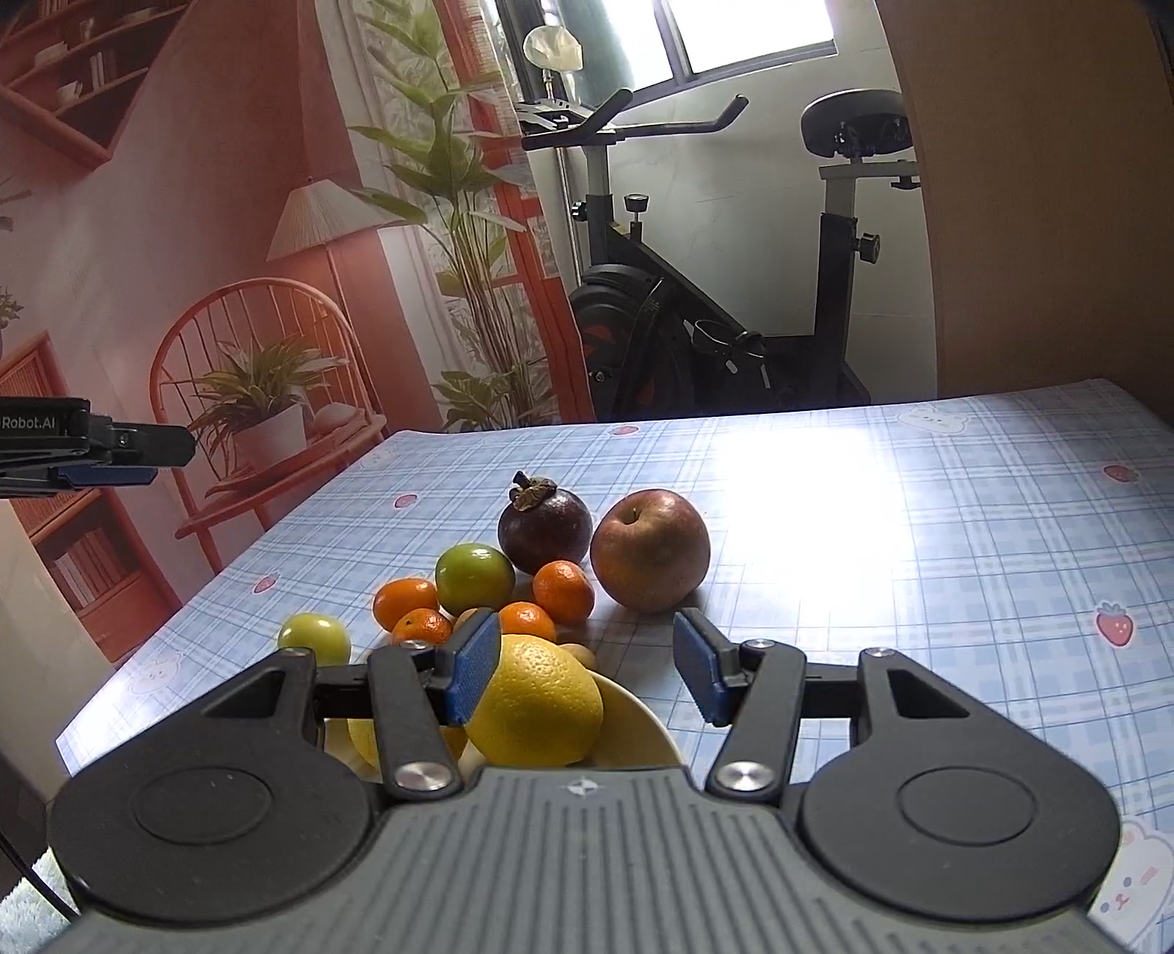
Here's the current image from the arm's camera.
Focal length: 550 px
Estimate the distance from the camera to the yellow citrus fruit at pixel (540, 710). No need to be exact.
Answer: Approx. 8 in.
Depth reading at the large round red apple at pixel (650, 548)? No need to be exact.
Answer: Approx. 11 in.
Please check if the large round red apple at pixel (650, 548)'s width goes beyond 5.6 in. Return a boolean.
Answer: False
